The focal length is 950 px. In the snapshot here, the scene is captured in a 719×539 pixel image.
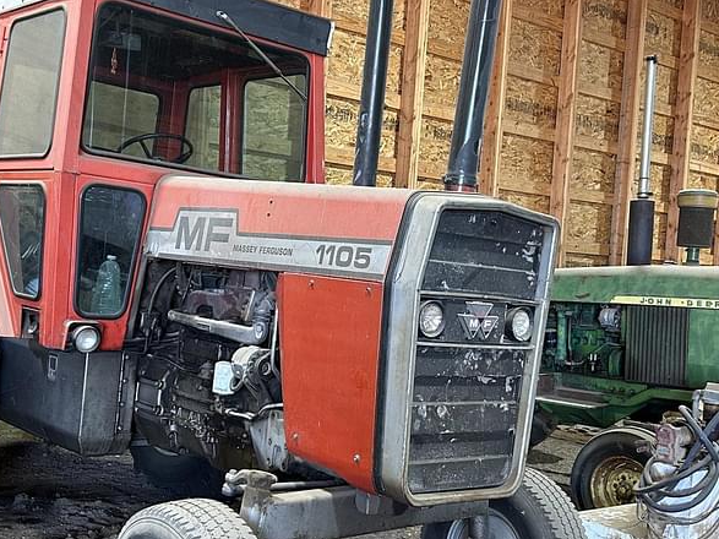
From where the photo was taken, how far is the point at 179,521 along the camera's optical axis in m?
2.51

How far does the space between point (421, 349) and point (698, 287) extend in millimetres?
3889

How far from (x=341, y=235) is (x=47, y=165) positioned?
1322 millimetres

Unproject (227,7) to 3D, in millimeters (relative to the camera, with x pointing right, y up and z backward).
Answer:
(-515, 1012, -3716)

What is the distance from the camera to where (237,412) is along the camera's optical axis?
3188mm

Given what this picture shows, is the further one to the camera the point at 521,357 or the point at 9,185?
the point at 9,185

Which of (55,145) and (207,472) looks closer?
(55,145)

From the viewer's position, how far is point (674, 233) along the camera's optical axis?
33.5ft

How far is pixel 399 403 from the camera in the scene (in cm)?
257

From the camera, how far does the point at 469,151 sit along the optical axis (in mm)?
3147

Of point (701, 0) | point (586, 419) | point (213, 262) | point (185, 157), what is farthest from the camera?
point (701, 0)

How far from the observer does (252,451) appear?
3.22 m

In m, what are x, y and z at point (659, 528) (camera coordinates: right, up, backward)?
(1.17, -1.01, -3.74)

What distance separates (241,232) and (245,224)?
0.03 meters

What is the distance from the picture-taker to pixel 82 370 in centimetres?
358

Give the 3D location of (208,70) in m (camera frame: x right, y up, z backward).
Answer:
(-0.61, 0.80, -3.84)

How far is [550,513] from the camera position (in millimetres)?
3094

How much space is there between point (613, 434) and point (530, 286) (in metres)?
2.33

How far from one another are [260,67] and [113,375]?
137 centimetres

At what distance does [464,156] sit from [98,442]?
1.77 metres

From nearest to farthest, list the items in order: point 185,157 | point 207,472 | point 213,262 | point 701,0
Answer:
1. point 213,262
2. point 185,157
3. point 207,472
4. point 701,0

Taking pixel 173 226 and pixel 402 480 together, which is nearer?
pixel 402 480

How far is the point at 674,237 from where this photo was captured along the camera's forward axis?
10160mm
